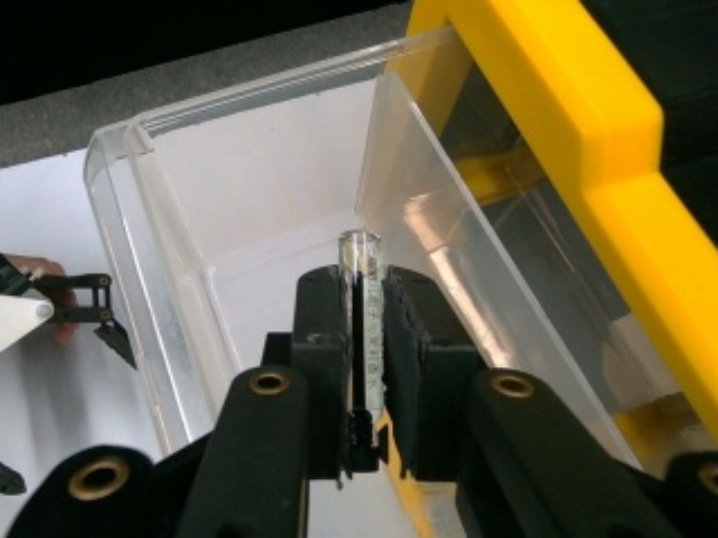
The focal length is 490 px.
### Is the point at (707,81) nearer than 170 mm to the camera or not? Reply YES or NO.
YES

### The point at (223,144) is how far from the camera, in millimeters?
134 mm

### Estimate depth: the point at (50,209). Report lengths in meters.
0.407 m

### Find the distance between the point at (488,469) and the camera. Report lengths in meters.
0.068 m

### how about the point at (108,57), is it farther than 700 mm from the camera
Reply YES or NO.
YES

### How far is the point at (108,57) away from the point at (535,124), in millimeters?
1246 mm

